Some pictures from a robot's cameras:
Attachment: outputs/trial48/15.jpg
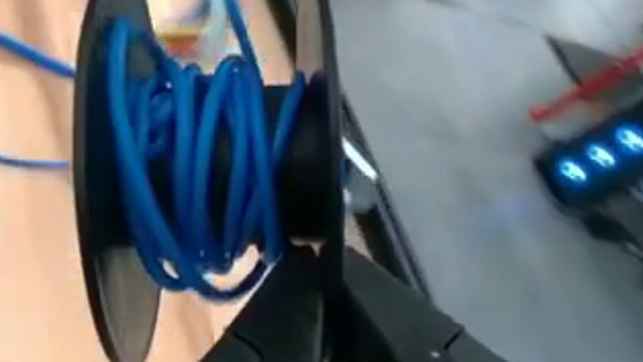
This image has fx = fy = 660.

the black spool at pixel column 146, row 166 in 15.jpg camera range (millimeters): 104
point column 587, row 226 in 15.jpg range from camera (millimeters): 2776
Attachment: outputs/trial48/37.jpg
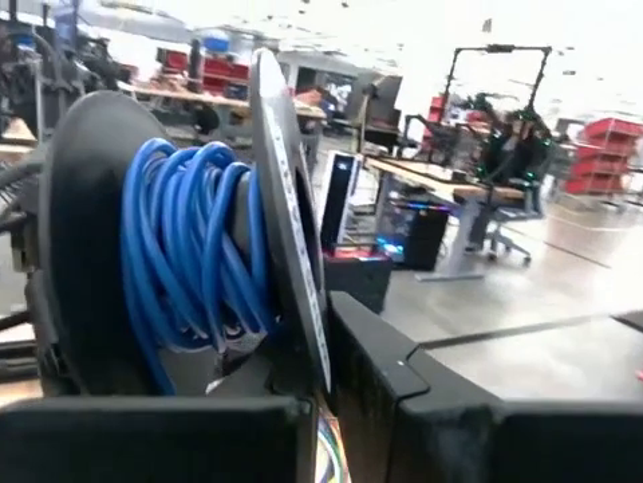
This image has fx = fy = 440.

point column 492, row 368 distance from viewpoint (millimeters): 2341
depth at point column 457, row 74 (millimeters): 3862
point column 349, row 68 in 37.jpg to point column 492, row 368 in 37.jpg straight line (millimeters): 3684
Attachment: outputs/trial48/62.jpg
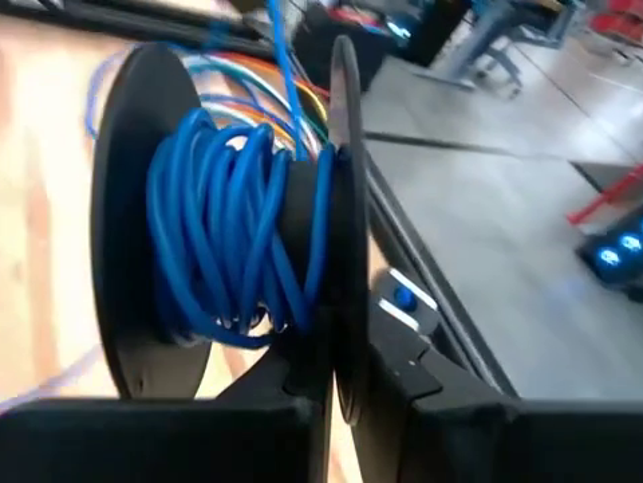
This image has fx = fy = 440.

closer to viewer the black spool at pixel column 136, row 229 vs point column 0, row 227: black spool at pixel column 136, row 229
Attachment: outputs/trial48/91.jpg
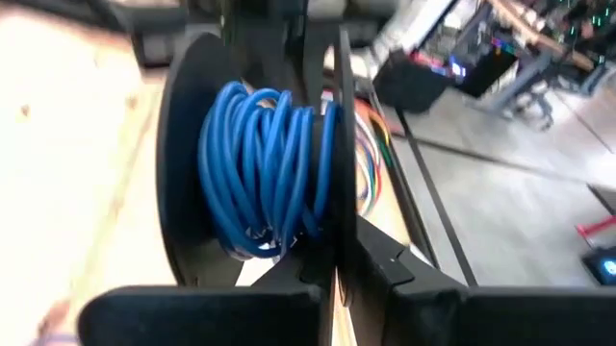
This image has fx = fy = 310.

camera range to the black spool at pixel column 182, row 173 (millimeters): 90
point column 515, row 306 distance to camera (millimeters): 33
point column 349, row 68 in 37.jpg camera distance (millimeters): 4879
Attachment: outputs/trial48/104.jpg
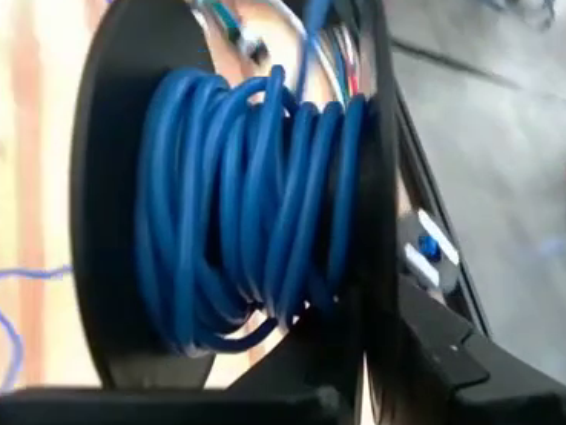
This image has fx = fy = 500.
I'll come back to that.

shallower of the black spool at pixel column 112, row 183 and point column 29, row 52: black spool at pixel column 112, row 183
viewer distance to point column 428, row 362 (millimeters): 63
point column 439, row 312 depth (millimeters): 77
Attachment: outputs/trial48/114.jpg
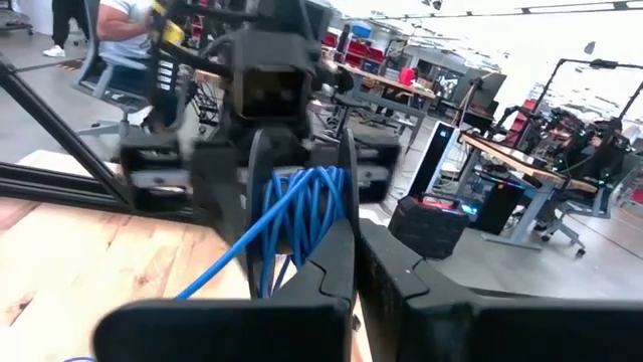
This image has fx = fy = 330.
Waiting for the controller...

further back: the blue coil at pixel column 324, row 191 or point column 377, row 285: blue coil at pixel column 324, row 191
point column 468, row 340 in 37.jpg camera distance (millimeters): 2567
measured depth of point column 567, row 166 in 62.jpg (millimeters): 3206
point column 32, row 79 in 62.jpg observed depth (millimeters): 382
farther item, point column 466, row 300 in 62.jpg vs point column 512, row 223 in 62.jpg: point column 512, row 223 in 62.jpg
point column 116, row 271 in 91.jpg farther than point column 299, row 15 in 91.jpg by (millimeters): 104
